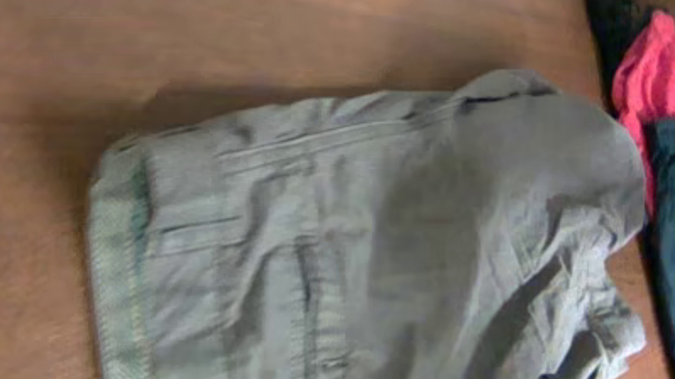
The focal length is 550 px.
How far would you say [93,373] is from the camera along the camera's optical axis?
0.221m

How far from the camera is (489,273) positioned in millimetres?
444

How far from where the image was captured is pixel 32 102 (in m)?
0.232

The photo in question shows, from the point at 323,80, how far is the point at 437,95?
95 mm

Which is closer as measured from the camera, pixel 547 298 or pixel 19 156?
pixel 19 156

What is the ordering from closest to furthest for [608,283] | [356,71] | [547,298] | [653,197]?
[356,71], [547,298], [608,283], [653,197]

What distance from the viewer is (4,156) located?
0.713 feet

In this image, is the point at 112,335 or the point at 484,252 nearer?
the point at 112,335

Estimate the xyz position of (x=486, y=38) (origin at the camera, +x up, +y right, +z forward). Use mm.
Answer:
(144, 140, 554)

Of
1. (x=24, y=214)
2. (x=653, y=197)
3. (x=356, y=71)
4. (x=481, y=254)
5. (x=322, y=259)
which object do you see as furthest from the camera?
(x=653, y=197)

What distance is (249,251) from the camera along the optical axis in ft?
0.846

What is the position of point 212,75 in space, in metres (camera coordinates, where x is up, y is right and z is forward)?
(0.065, -0.072, 0.308)

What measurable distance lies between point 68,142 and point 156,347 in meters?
0.101

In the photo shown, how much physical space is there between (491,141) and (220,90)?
23.9cm

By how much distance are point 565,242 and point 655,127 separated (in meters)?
0.312

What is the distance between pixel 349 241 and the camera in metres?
0.314

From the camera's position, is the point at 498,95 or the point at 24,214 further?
the point at 498,95

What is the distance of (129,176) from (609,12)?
2.486ft

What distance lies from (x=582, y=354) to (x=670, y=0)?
2.238 ft

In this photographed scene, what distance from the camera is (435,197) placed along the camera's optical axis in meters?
0.395

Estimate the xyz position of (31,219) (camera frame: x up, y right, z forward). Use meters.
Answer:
(-0.012, -0.130, 0.219)

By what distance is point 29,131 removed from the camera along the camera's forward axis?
227 mm

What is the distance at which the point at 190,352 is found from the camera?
22.8 centimetres
